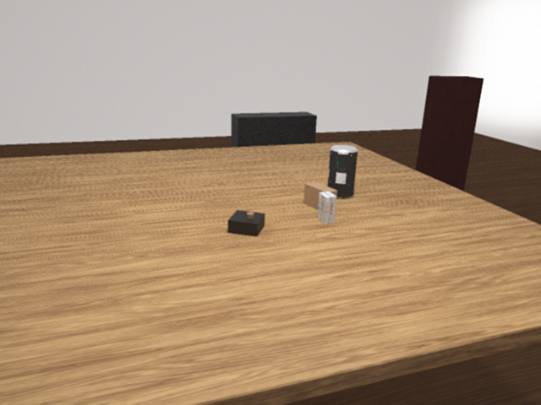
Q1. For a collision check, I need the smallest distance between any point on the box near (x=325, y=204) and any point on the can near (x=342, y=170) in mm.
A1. 132

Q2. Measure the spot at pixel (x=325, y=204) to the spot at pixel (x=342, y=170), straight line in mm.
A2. 173

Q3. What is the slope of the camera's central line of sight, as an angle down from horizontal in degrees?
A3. 20

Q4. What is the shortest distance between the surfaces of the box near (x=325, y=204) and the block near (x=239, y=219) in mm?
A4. 125

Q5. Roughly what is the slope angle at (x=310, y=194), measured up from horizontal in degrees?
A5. 90

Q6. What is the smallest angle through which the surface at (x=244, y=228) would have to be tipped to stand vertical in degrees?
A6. 0

